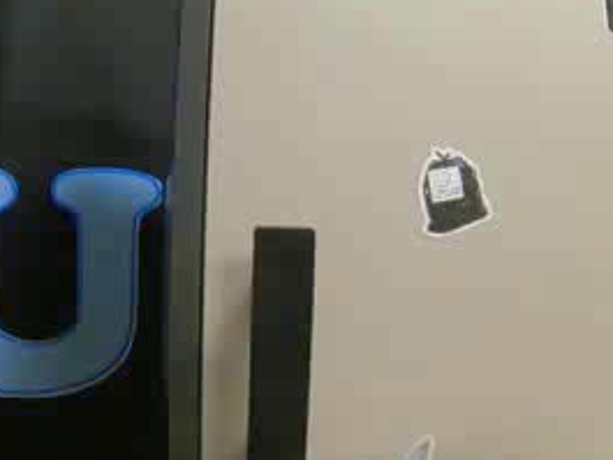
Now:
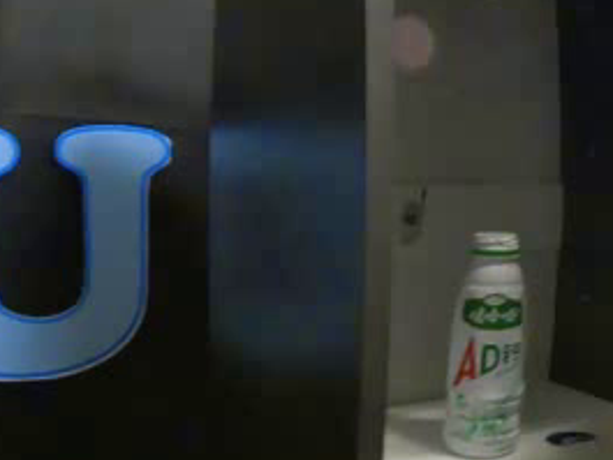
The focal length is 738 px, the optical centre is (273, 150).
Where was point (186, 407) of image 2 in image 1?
[171, 429]
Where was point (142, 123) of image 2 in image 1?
[134, 166]
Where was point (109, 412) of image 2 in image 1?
[98, 429]
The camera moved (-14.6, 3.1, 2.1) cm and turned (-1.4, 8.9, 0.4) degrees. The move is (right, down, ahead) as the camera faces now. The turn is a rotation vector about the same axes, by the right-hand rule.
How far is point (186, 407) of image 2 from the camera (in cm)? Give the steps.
Match in image 1: (171, 429)
Lens distortion: too large to triangulate
Depth ≈ 76.8 cm
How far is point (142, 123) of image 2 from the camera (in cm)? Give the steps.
Match in image 1: (134, 166)
Lens distortion: small
Without the rotation = (134, 166) rotated by (1.4, -8.9, -0.4) degrees = (11, 150)
Parallax in x = 11 − 142 = -131 px
Pixels from centre = 11 − 273 = -262 px
Depth = (focal length × move right − pixels from centre × move ahead) / parallax = (738 × (-14.6) − (-262) × 2.1) / (-131) = (-10774.8 − (-550.2)) / (-131) = -10224.6 / (-131) = 78.1 cm
